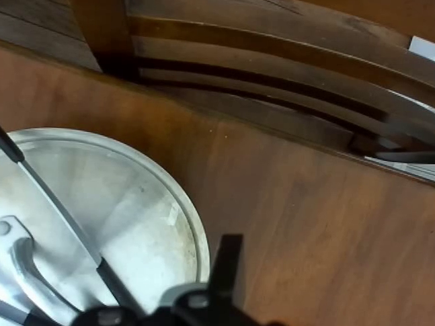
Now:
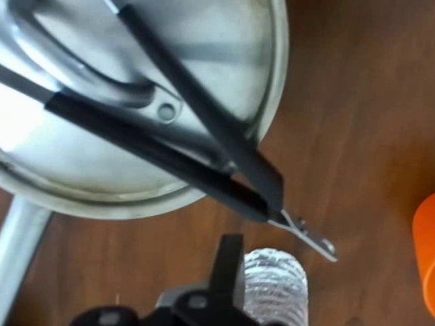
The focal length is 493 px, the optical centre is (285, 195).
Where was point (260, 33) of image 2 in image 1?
[189, 273]
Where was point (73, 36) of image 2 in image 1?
[52, 274]
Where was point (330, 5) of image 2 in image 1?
hidden
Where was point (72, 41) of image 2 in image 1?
[51, 277]
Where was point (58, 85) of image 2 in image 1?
[30, 307]
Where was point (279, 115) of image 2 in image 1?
hidden
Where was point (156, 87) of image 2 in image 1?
hidden
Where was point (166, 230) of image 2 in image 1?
out of view
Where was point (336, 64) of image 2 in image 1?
hidden
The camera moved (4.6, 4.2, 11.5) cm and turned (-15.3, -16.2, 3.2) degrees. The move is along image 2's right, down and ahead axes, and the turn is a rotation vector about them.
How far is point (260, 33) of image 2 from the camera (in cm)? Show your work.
Match in image 1: (189, 273)
Lens distortion: small
With the camera's turn undone = (189, 273) rotated by (15.3, 16.2, -3.2) degrees = (331, 141)
Disparity in y = 141 − 33 = 108 px
Pixels from centre = 141 − 195 = -54 px
Depth = (focal length × move down − pixels from centre × move ahead) / disparity = (493 × 4.2 − (-54) × 11.5) / 108 = (2070.6 − (-621)) / 108 = 2691.6 / 108 = 24.9 cm
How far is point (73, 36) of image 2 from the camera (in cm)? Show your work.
Match in image 1: (52, 274)
Lens distortion: small
With the camera's turn undone = (52, 274) rotated by (15.3, 16.2, -3.2) degrees = (209, 148)
Disparity in x = 209 − 73 = 136 px
Pixels from centre = 209 − 285 = -76 px
Depth = (focal length × move right − pixels from centre × move ahead) / disparity = (493 × 4.6 − (-76) × 11.5) / 136 = (2267.8 − (-874)) / 136 = 3141.8 / 136 = 23.1 cm
